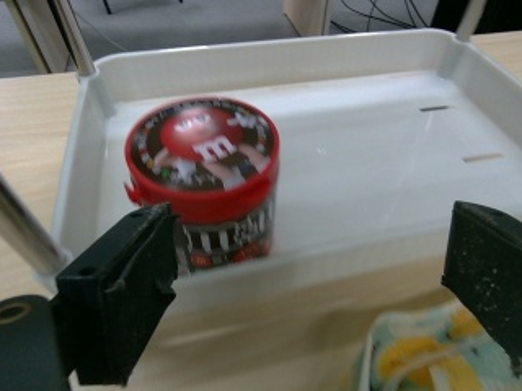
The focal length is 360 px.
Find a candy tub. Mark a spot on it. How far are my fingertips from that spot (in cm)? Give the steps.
Where the fingertips would meet: at (314, 219), depth ≈ 11.4 cm
Candy tub: at (201, 173), depth ≈ 13.4 cm
Forward = object depth − fingertip depth = 13.4 − 11.4 = 2.0 cm
Right of the fingertips ≈ -4.1 cm
Down from the fingertips ≈ -1.6 cm
Total distance = √(forward² + right² + down²) = √(2.0² + (-4.1)² + (-1.6)²) = 4.8 cm
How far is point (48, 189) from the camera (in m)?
0.269
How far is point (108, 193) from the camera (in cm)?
22.5
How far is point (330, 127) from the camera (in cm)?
27.8
